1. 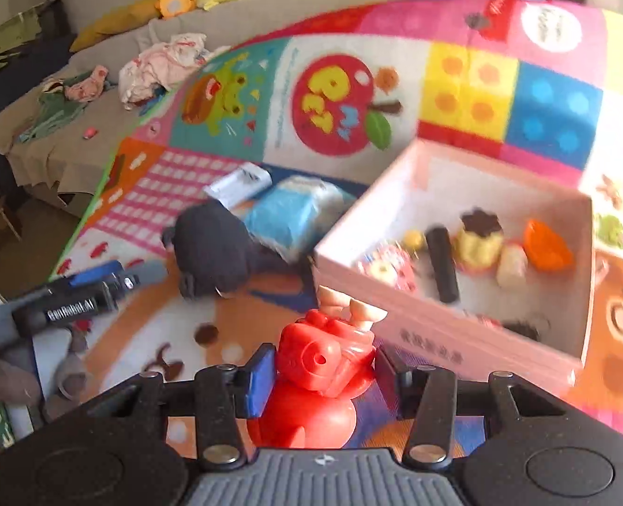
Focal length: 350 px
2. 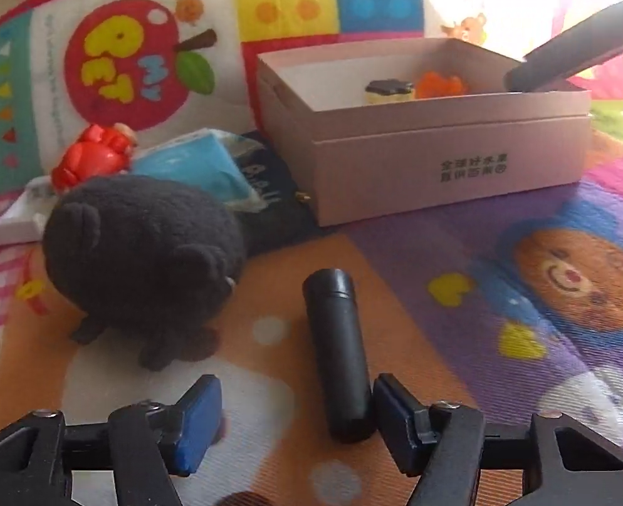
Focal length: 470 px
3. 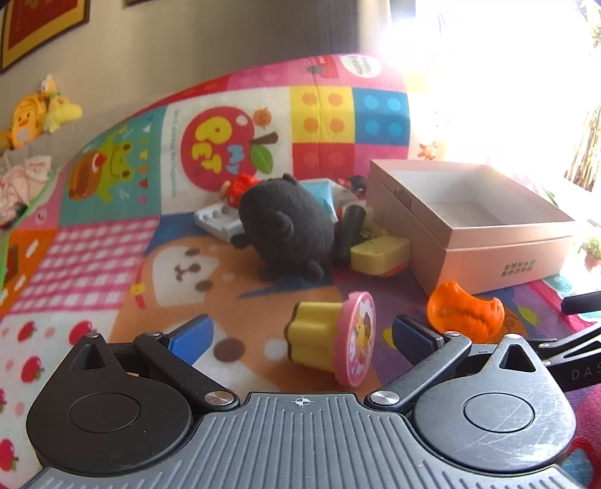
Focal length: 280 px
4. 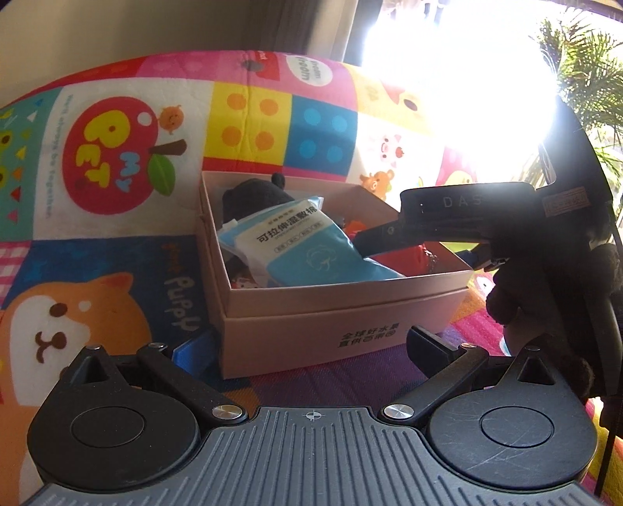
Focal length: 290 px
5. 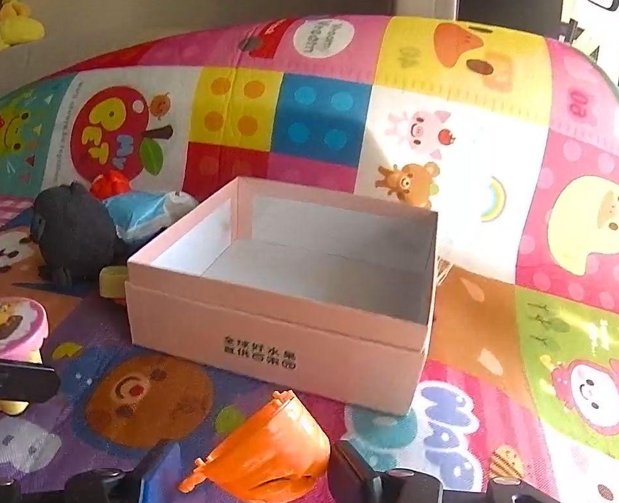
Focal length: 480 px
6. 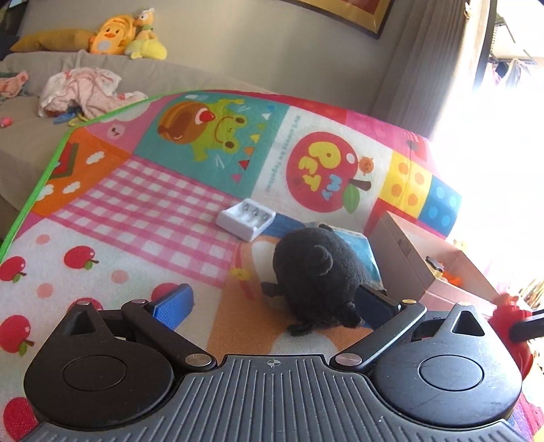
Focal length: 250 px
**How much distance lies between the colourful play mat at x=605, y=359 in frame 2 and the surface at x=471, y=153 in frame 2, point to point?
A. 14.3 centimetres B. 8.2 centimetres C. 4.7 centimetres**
A. 14.3 centimetres

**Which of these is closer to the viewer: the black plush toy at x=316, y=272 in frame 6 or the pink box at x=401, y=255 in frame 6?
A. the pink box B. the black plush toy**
B. the black plush toy

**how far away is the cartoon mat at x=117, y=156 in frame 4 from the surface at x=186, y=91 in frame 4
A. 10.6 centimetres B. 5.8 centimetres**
A. 10.6 centimetres

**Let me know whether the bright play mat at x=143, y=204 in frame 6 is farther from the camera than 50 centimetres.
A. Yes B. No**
B. No

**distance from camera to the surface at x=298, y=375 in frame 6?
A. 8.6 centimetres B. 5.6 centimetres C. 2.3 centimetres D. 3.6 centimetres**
B. 5.6 centimetres

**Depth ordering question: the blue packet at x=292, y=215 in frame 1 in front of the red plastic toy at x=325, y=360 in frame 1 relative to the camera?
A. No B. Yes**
A. No

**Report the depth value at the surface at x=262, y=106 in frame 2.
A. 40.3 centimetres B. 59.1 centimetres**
A. 40.3 centimetres

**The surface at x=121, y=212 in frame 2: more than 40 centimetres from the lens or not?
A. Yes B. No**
B. No

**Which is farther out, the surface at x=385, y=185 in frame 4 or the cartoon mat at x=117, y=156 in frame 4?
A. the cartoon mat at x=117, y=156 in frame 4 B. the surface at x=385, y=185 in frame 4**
B. the surface at x=385, y=185 in frame 4

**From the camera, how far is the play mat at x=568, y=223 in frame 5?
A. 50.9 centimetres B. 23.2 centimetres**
A. 50.9 centimetres

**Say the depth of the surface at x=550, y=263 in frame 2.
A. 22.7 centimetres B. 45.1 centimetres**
A. 22.7 centimetres

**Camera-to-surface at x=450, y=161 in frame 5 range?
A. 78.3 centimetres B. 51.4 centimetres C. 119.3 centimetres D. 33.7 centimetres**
B. 51.4 centimetres

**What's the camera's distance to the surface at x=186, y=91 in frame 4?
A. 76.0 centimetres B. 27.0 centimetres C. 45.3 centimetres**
B. 27.0 centimetres

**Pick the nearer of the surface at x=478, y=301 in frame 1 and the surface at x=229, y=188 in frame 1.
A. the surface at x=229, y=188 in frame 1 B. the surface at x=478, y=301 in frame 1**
B. the surface at x=478, y=301 in frame 1

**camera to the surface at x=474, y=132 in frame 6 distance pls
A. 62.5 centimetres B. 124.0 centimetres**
A. 62.5 centimetres

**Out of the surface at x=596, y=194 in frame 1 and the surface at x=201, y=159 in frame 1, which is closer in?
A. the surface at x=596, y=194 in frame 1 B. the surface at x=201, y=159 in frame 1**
A. the surface at x=596, y=194 in frame 1

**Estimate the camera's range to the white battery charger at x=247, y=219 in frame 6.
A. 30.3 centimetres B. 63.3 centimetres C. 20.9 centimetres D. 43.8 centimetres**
A. 30.3 centimetres

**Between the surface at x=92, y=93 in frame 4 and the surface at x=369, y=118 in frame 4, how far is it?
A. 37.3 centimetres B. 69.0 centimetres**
A. 37.3 centimetres

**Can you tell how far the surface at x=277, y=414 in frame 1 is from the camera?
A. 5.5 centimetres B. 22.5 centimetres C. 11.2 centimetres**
C. 11.2 centimetres

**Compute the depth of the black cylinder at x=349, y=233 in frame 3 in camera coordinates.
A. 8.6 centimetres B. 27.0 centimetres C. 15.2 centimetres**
B. 27.0 centimetres

